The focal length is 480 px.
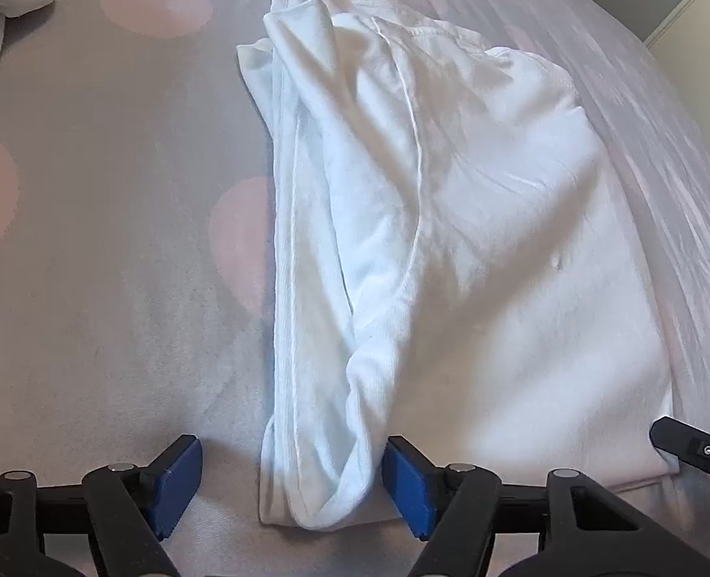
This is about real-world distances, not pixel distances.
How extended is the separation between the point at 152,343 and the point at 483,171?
0.562 feet

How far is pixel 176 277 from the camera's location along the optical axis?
0.164 m

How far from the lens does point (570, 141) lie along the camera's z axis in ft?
0.921

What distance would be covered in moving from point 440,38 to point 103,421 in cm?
30.5

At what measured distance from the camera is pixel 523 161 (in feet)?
0.814

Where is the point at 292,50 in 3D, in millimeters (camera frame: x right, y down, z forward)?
(-27, -117, 211)

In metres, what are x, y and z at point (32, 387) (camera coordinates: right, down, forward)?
(-0.102, 0.030, 0.124)

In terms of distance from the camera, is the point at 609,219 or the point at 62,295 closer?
the point at 62,295

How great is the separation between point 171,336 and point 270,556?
82mm

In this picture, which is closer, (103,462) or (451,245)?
(103,462)

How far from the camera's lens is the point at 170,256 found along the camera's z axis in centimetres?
16.7

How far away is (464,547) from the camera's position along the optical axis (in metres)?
0.068

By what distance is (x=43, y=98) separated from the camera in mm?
174

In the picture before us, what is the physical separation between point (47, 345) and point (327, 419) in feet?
0.316

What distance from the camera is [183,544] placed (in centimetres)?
12.4

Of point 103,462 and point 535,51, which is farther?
point 535,51

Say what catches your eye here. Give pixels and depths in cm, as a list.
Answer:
- white garment (473, 265): 18.4 cm

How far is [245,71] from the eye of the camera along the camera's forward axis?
0.231m
